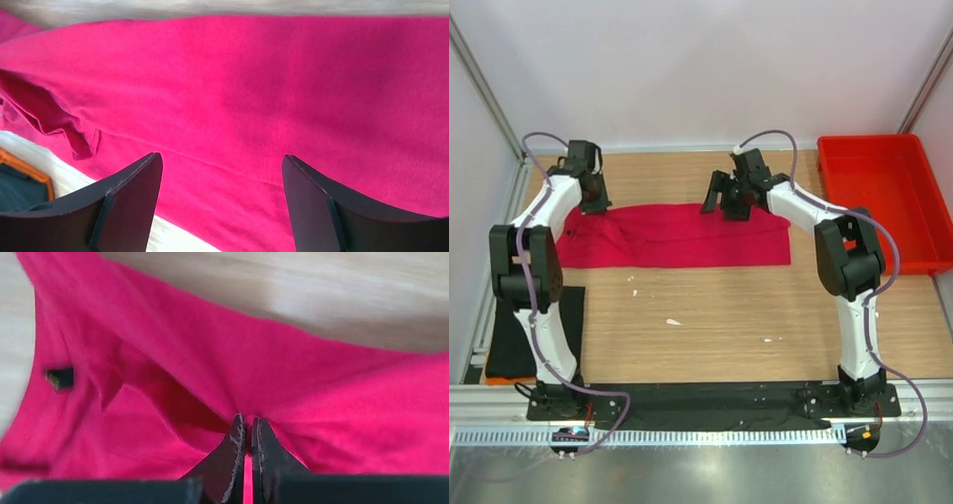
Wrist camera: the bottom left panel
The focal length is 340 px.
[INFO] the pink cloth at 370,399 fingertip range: 94mm
